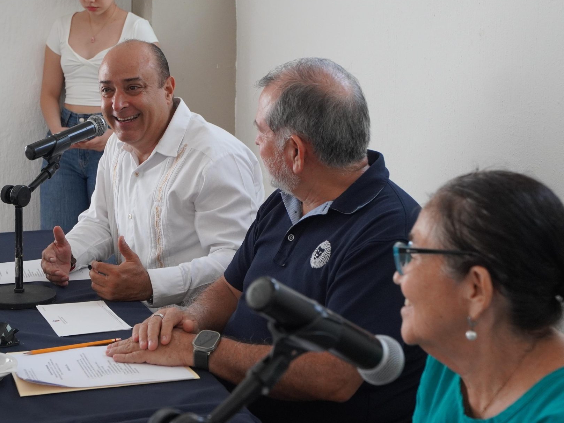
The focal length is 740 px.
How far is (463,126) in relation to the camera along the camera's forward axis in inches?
84.8

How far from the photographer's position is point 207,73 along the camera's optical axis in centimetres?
392

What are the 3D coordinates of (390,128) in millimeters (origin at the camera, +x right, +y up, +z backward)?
(366, 280, -2507)

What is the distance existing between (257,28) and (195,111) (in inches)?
23.5

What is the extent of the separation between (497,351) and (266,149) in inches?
34.3

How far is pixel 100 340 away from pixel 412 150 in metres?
1.23

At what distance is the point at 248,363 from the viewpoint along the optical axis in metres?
1.52

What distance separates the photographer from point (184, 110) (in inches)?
95.5

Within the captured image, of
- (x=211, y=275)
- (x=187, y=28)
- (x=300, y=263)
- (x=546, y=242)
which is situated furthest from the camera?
(x=187, y=28)

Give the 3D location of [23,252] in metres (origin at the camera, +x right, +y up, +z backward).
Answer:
(-0.80, -0.13, -2.26)

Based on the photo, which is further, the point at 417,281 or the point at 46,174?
the point at 46,174

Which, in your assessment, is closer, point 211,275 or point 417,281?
point 417,281

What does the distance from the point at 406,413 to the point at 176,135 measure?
1177 millimetres

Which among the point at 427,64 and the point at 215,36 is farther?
the point at 215,36

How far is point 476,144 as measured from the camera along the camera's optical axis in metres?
2.10

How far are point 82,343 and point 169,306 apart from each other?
0.23m

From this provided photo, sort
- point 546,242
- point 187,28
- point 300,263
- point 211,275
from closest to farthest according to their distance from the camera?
point 546,242
point 300,263
point 211,275
point 187,28

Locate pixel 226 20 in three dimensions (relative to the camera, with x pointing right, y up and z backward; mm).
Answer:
(-296, 1022, -3914)

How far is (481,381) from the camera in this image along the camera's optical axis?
3.67 ft

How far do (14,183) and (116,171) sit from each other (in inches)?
67.7

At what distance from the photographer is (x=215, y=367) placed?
1.50m

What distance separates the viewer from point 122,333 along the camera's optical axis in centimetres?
166

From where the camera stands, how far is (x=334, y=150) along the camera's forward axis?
5.67 ft
